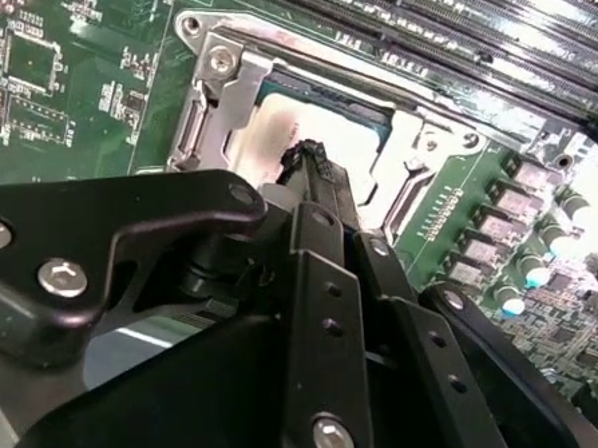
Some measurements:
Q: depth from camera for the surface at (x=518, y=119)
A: approx. 170mm
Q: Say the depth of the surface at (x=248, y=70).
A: approx. 158mm
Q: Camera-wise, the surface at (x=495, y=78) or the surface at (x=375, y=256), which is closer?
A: the surface at (x=375, y=256)
